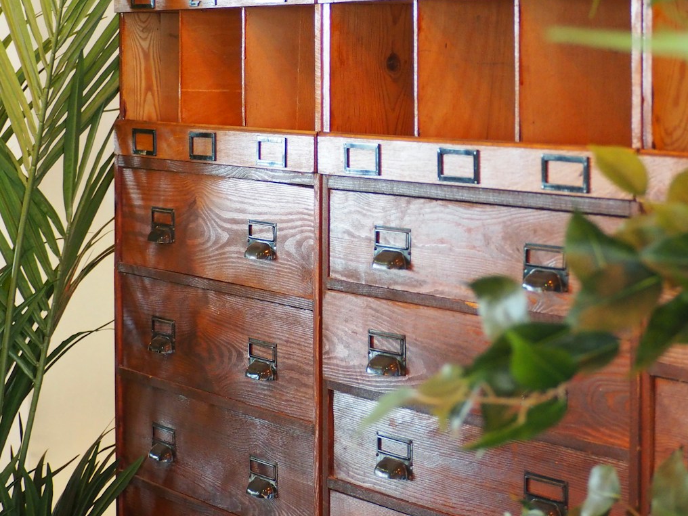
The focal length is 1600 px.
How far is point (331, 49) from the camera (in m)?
3.447
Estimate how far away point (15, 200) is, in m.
3.747
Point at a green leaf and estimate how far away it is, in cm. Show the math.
Pixel: (500, 304)
Endpoints: (490, 277), (507, 328)
Size in the image = sqrt((507 - 490)**2 + (328 - 277)**2) = 54 px
Actual size ~ 5.8 cm
Depth = focal length * actual size / size in the image = 1600 * 5.8 / 54 = 171.9 cm
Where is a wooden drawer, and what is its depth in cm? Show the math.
Pixel: (458, 346)
Endpoints: (323, 320), (628, 413)
Size in the image = sqrt((628 - 323)**2 + (413 - 320)**2) = 319 px
Actual size ~ 64.8 cm
Depth = focal length * actual size / size in the image = 1600 * 64.8 / 319 = 325.0 cm
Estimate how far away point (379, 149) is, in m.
3.304
